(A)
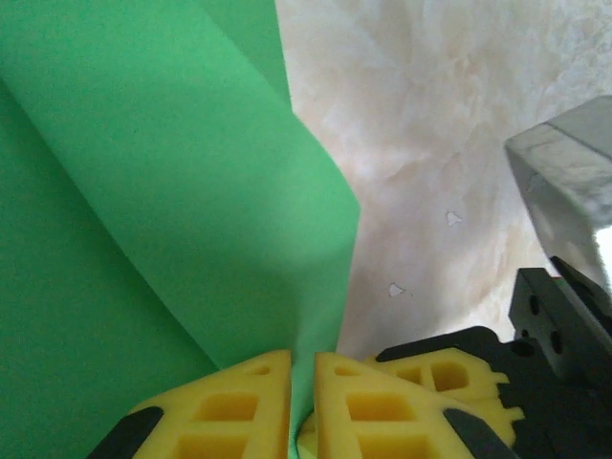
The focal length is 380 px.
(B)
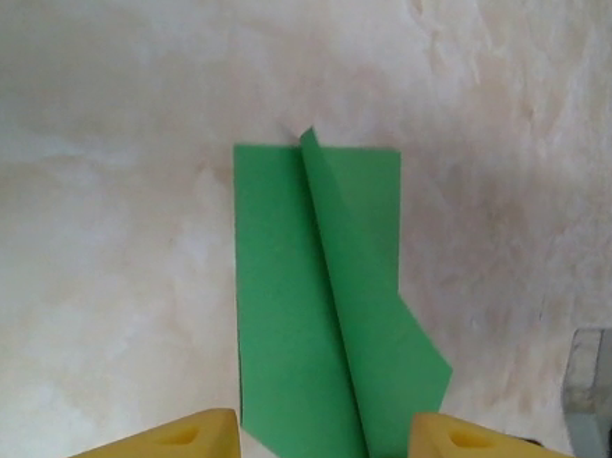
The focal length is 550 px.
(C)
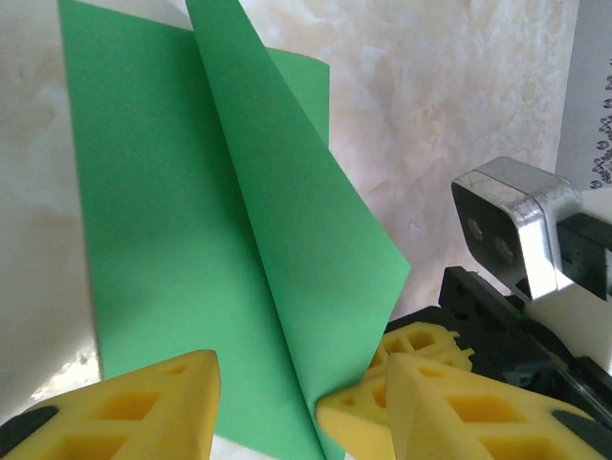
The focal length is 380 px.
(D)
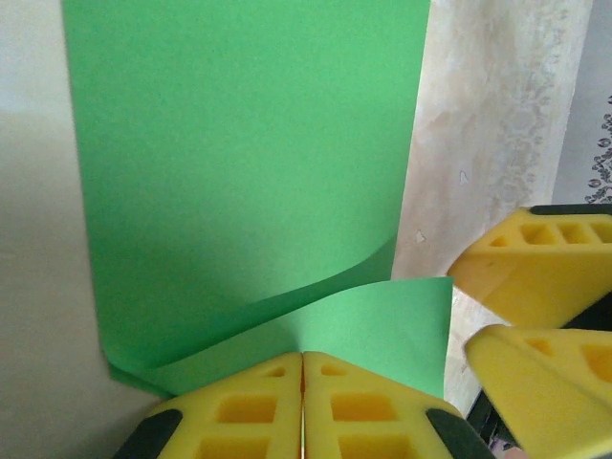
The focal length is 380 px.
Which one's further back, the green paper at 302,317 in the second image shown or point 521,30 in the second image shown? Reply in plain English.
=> It would be point 521,30 in the second image shown.
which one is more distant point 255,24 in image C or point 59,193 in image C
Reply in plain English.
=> That would be point 255,24 in image C.
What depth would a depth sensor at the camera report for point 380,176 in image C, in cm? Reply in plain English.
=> 19.6 centimeters from the camera.
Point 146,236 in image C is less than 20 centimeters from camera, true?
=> Yes.
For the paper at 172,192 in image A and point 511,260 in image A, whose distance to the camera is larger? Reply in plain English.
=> Point 511,260 in image A is further.
